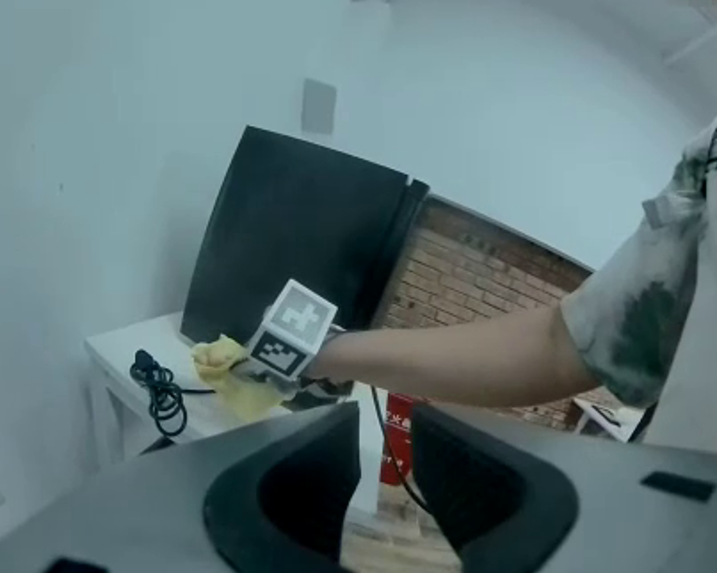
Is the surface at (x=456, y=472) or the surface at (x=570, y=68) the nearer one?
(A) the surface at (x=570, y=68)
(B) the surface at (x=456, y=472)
B
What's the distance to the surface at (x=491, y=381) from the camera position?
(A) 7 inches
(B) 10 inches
B
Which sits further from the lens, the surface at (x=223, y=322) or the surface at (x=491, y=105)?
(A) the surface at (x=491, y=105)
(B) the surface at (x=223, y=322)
A
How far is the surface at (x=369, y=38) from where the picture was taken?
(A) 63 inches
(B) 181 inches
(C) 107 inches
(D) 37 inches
D
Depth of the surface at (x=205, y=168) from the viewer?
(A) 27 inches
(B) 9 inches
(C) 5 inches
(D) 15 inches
A
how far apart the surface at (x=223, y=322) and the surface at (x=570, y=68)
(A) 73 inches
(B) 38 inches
A
